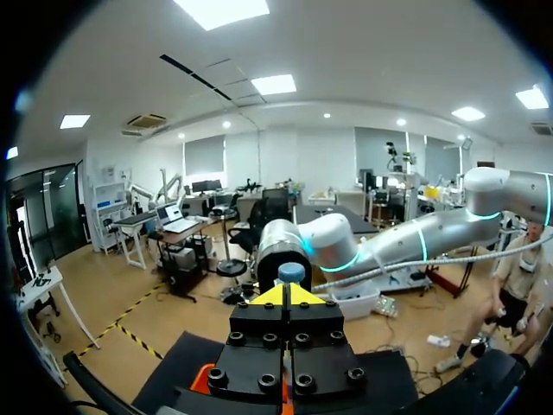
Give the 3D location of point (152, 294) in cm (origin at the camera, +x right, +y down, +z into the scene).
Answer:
(-157.9, 92.9, 161.4)

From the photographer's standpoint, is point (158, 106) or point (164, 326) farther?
point (158, 106)

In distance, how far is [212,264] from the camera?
2.450m

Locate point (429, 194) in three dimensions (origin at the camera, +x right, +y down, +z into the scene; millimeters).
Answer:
(3422, -526, 3332)

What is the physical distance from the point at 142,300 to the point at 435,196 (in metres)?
5.465

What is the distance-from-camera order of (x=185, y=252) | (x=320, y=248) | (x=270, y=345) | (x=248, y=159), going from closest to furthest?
(x=270, y=345)
(x=320, y=248)
(x=185, y=252)
(x=248, y=159)

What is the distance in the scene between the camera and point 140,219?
2.235 meters

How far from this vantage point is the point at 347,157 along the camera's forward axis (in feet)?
15.062

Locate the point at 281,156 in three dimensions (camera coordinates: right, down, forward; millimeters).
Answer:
(-105, -1589, 4665)

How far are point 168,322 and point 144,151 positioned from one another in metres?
4.688

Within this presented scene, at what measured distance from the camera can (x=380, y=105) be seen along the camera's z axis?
2634mm

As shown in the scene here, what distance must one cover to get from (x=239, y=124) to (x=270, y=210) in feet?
8.415

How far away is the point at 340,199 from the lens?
4.699 m

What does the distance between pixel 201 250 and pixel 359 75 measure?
129.57 inches

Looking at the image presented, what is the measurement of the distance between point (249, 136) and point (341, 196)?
3.064m

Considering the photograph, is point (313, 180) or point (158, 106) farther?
point (313, 180)

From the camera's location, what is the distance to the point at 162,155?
4.468m

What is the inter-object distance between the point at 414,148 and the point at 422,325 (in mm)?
5005

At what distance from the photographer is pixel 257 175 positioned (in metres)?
5.029

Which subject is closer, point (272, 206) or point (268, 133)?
point (272, 206)

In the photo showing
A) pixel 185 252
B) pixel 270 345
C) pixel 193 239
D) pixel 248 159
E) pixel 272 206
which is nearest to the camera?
pixel 270 345

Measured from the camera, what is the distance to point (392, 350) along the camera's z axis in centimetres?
35.7

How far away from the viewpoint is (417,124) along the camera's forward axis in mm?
3145
